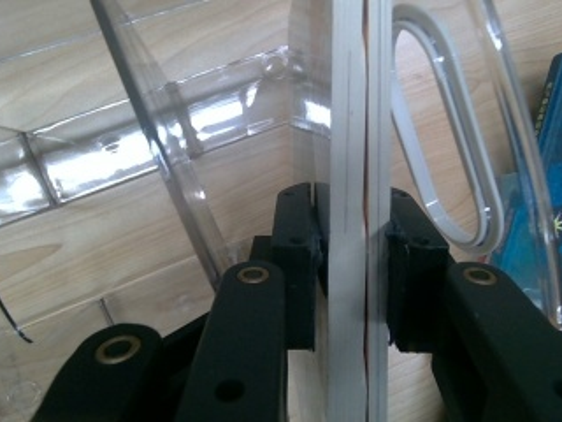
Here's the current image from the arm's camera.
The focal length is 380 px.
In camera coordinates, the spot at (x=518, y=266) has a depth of 22 cm.
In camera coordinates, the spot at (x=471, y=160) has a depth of 10 cm.
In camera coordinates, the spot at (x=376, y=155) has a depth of 8 cm.
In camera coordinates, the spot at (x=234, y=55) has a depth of 22 cm.
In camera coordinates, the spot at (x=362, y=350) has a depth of 8 cm.
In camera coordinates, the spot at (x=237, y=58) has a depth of 22 cm.
